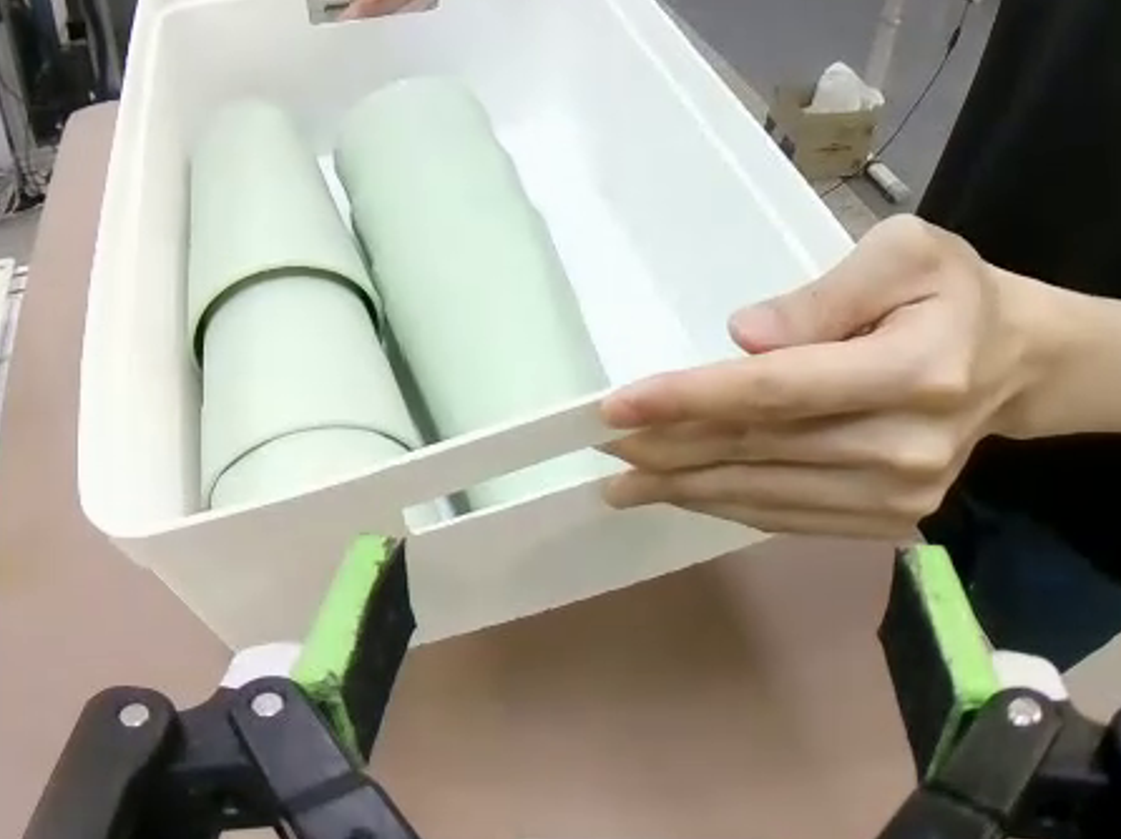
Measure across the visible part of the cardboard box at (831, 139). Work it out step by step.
Physical size: about 32.0 cm
Opposite edges: (770, 115), (868, 154)
Size in the image = sqrt((868 - 770)^2 + (154 - 115)^2) = 105 px
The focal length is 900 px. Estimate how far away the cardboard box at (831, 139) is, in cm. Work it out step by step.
Depth = focal length * physical size / size in the image = 900 * 32.0 / 105 = 274.3 cm
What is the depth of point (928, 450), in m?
0.236
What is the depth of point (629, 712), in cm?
46.2
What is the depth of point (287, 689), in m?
0.096
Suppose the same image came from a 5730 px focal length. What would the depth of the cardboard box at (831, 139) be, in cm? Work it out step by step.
Depth = focal length * physical size / size in the image = 5730 * 32.0 / 105 = 1746.3 cm
